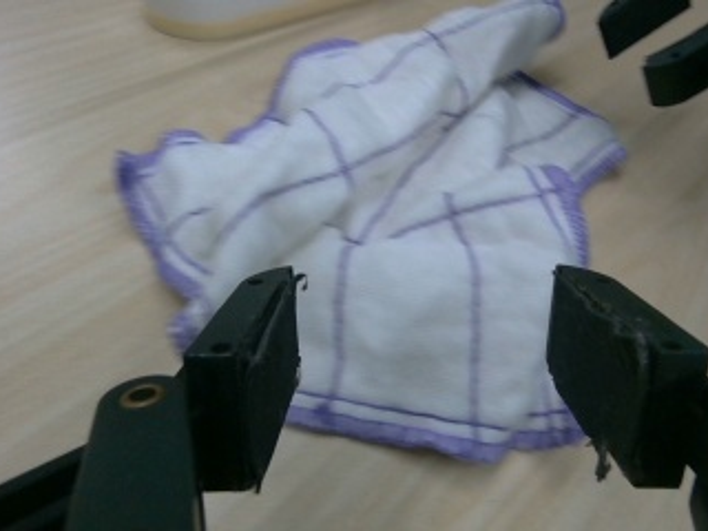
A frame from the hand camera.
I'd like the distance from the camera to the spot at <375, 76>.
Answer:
approximately 9.2 in
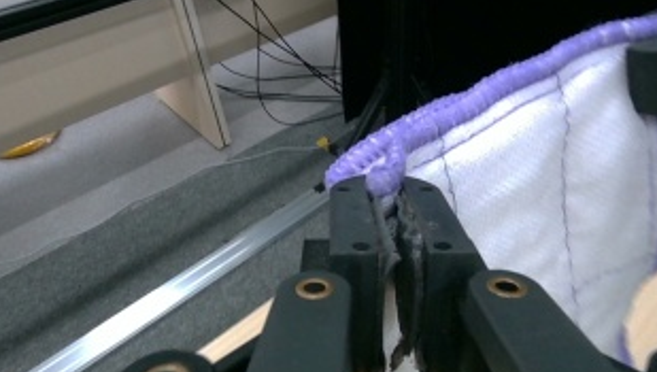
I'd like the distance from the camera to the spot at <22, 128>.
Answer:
approximately 49.7 in
